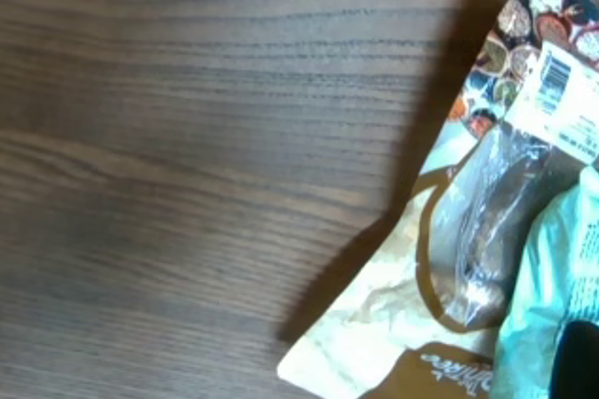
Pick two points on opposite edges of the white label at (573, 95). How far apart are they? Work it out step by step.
Actual size ≈ 3.6 cm
Opposite edges: (548, 142), (587, 71)
Size in the image = √((587 − 548)² + (142 − 71)²) = 81 px
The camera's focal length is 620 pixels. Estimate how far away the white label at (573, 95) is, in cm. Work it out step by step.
Distance = focal length × actual size / size in the image = 620 × 3.6 / 81 = 27.6 cm
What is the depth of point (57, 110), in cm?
29.8
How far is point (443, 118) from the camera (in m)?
0.307
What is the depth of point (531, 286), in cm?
26.9
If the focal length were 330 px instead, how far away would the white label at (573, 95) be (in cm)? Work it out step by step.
Distance = focal length × actual size / size in the image = 330 × 3.6 / 81 = 14.7 cm
